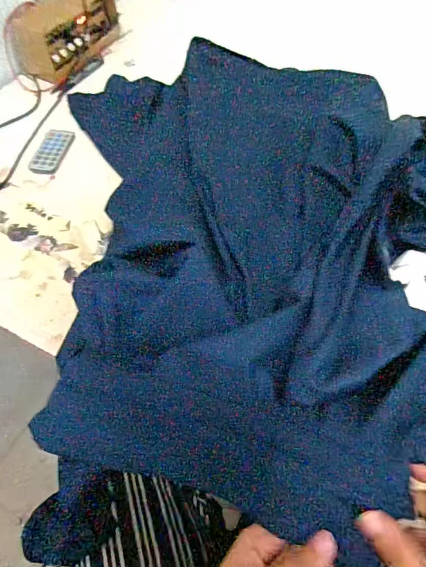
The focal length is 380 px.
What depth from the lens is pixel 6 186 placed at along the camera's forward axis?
53.8 cm

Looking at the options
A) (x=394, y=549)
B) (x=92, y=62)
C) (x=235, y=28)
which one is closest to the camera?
(x=394, y=549)

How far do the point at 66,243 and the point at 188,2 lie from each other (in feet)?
2.041

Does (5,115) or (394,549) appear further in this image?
(5,115)

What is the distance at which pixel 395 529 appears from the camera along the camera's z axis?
0.774 ft

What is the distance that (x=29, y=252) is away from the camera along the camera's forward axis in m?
0.480

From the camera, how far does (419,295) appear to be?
36.8cm

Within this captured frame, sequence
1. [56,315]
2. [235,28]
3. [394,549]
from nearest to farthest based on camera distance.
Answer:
[394,549]
[56,315]
[235,28]

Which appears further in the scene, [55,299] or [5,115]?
[5,115]

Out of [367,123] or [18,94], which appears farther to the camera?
[18,94]

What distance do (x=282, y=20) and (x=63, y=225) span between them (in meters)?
0.644

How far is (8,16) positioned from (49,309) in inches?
19.84

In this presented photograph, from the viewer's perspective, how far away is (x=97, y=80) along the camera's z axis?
655mm

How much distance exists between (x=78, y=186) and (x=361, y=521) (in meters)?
0.504

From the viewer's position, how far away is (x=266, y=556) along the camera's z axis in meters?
0.241

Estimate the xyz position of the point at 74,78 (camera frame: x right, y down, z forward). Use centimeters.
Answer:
(-22.2, -32.5, 65.6)

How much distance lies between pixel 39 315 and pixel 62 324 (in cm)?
2.7

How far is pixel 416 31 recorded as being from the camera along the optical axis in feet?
2.610

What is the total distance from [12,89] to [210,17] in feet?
1.344

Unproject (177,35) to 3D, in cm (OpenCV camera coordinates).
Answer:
(-6.5, -45.6, 76.5)

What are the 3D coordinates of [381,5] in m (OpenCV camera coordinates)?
(0.343, -0.559, 0.836)

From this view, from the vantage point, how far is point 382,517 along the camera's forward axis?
0.788 ft

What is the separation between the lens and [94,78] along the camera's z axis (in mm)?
661
